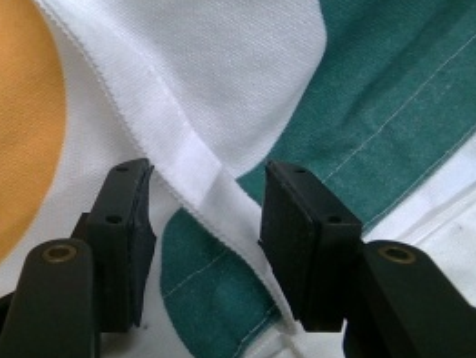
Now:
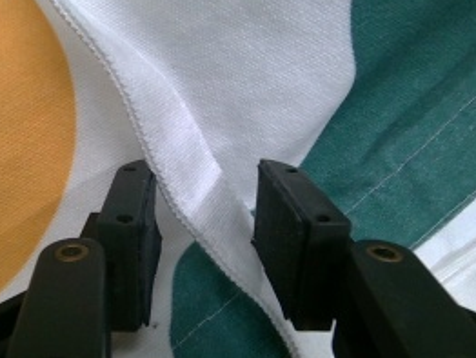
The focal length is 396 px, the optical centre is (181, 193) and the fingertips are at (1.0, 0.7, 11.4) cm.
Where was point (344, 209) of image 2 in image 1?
[327, 171]
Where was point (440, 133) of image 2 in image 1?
[418, 93]
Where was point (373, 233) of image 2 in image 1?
[356, 193]
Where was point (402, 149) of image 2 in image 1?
[382, 111]
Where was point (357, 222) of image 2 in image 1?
[341, 183]
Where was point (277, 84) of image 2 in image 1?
[253, 52]
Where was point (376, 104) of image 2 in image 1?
[351, 67]
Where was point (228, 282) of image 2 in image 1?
[216, 241]
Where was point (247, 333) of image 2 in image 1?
[236, 285]
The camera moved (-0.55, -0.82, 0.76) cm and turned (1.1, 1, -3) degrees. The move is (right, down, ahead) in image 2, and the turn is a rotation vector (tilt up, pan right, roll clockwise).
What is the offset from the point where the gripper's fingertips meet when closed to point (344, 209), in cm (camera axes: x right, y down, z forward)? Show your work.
Same point in image 1: (327, 171)
Lens distortion: small
Without the rotation = (327, 171) rotated by (-1.1, -1, 3) degrees = (320, 186)
Shift in x = 320 - 344 = -24 px
Pixels from centre = 320 - 181 = 139 px
Depth = (focal length · move right - pixels from centre · move ahead) / shift = (396 · (-0.55) - 139 · 0.76) / (-24) = (-217.8 - 105.64) / (-24) = -323.44 / (-24) = 13.5 cm
Right of the camera = (x - centre x) · depth / focal length = (344 - 181) · 13.5 / 396 = 5.6 cm
Down from the camera = (y - centre y) · depth / focal length = (209 - 193) · 13.5 / 396 = 0.5 cm
Offset = (right, down, depth) - fingertips = (5.6, 0.5, 13.5) - (1.0, 0.7, 11.4) = (4.6, -0.2, 2.1) cm
Is that point where the fingertips would close? no
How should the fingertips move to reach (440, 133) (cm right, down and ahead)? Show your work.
Same point in image 1: (418, 93)
Lens distortion: small
Without the rotation = (418, 93) rotated by (-1.1, -1, 3) degrees = (412, 114)
Shift in x = 412 - 440 = -28 px
Pixels from centre = 412 - 181 = 231 px
Depth = (focal length · move right - pixels from centre · move ahead) / shift = (396 · (-0.55) - 231 · 0.76) / (-28) = (-217.8 - 175.56) / (-28) = -393.36 / (-28) = 14.0 cm
Right of the camera = (x - centre x) · depth / focal length = (440 - 181) · 14.0 / 396 = 9.2 cm
Down from the camera = (y - centre y) · depth / focal length = (133 - 193) · 14.0 / 396 = -2.1 cm
Offset = (right, down, depth) - fingertips = (9.2, -2.1, 14.0) - (1.0, 0.7, 11.4) = (8.2, -2.8, 2.6) cm
Is that point where the fingertips would close? no
